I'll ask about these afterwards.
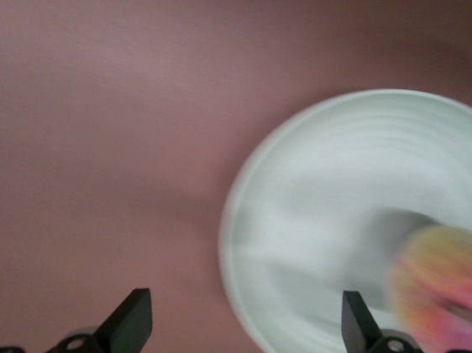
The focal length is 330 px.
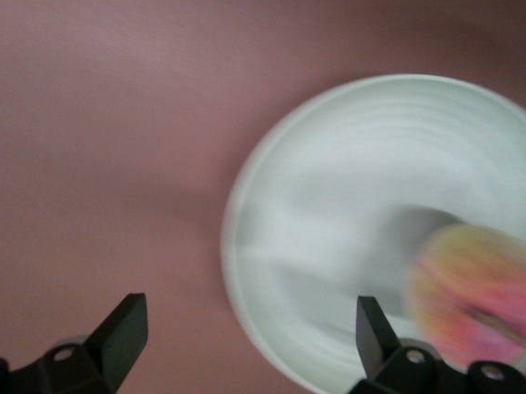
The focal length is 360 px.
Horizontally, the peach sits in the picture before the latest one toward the right.
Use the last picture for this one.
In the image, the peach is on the right.
